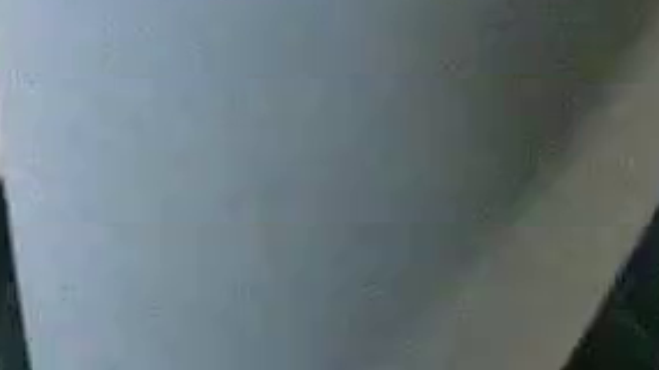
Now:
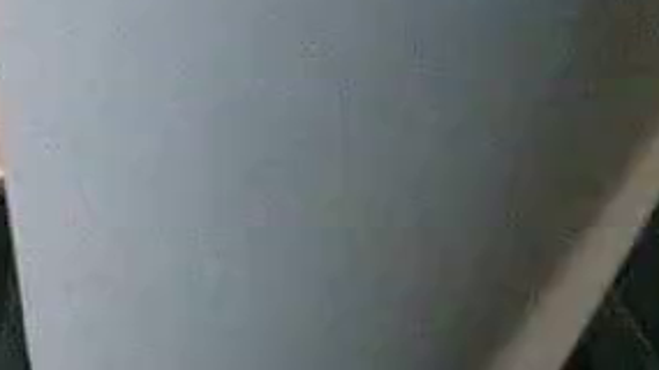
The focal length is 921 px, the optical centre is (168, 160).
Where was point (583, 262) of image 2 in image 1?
on the gripper
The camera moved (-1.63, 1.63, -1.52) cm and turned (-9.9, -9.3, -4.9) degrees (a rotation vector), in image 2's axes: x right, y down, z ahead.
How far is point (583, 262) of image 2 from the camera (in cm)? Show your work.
In image 1: it moves with the camera, so can't triangulate
Depth ≈ 5.8 cm
